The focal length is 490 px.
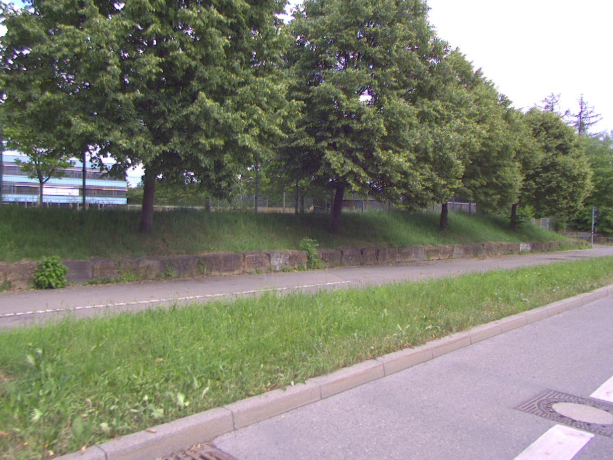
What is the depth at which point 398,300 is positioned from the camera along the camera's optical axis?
8232 mm

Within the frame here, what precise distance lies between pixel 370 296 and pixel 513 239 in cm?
2540

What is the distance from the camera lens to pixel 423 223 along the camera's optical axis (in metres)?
26.8

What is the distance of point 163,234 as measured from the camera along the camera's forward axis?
14477mm

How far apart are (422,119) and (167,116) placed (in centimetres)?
1121

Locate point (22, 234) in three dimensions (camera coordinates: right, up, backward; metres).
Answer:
(-7.22, -0.11, -11.67)

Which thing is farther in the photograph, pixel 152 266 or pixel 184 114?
pixel 152 266

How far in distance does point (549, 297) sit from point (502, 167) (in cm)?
1663

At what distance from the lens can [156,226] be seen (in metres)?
14.7

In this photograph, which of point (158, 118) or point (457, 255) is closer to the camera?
point (158, 118)

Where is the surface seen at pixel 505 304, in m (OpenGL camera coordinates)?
(3.28, -1.19, -8.84)

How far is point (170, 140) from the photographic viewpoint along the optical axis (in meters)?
11.3

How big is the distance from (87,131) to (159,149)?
1.75 meters

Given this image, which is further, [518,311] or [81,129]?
[81,129]

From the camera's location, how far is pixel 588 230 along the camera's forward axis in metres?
45.8

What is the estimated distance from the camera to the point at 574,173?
3147 cm

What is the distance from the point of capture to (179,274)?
13.5 metres

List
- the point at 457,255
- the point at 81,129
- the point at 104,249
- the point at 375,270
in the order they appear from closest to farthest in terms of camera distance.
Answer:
the point at 81,129
the point at 104,249
the point at 375,270
the point at 457,255

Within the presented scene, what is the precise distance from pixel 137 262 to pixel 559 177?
26.5 meters

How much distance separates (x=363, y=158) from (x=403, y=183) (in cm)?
167

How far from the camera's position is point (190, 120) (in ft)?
37.3

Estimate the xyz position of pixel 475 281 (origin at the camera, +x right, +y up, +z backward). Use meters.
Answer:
(3.40, -1.01, -10.73)

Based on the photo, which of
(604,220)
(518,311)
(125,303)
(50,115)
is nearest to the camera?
(518,311)
